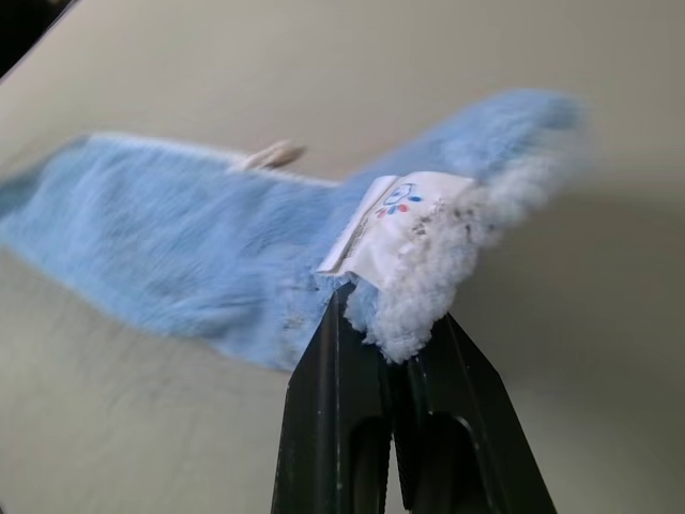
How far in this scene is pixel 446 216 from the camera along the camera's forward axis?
0.07 metres

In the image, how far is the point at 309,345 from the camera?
6.7cm

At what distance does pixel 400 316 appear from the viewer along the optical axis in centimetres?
6.4

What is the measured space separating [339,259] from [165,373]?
0.15 m

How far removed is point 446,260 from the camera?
6.5 cm

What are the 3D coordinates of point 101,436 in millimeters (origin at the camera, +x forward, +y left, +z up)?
(210, 121, -91)

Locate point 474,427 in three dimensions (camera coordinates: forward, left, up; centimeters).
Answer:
(5.8, -1.9, -2.4)

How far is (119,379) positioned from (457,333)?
0.21 meters

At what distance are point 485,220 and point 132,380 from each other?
0.21 meters

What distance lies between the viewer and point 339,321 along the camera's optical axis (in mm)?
69

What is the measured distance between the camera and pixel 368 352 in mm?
64

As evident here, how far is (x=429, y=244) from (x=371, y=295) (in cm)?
1.2

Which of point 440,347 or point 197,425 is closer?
point 440,347

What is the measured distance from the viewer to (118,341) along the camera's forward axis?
23.1cm

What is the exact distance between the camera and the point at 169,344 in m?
0.21

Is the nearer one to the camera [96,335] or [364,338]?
[364,338]

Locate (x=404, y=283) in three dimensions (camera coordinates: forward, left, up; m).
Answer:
(0.066, -0.010, -0.004)

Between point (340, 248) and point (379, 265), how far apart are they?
0.076 feet

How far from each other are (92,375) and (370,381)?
22.7cm

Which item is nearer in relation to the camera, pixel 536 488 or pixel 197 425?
pixel 536 488

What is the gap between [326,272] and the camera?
0.303 ft
